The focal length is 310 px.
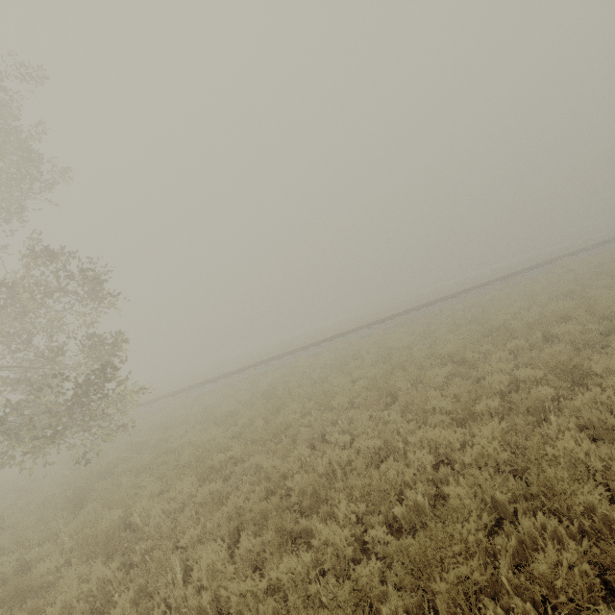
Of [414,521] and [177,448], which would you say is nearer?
[414,521]

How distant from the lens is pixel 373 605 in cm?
339

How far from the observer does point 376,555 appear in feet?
13.9

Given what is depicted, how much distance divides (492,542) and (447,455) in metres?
2.23

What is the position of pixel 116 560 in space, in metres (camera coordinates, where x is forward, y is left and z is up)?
(5.53, 3.43, -4.55)

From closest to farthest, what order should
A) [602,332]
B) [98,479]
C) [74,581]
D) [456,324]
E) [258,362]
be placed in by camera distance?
[74,581] < [602,332] < [98,479] < [456,324] < [258,362]

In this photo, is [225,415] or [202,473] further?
[225,415]

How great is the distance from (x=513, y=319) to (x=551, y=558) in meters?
12.2

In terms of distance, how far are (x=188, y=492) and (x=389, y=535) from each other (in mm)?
4849

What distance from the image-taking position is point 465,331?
1364 centimetres

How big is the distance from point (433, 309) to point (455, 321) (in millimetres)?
8635

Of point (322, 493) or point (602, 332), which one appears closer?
point (322, 493)

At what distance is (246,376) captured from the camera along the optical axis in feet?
75.7

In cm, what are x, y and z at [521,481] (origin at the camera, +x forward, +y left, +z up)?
(427, -297, -242)

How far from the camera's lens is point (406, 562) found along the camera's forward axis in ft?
10.8

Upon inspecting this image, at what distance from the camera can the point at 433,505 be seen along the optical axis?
477 cm

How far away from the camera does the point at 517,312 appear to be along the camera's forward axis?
14.5m

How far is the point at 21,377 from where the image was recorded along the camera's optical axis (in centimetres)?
1369

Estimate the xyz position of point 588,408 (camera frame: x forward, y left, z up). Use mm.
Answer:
(5184, -4738, -1709)

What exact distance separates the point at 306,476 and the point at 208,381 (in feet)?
72.5

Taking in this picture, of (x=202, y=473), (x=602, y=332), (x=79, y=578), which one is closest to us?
(x=79, y=578)

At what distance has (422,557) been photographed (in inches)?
133
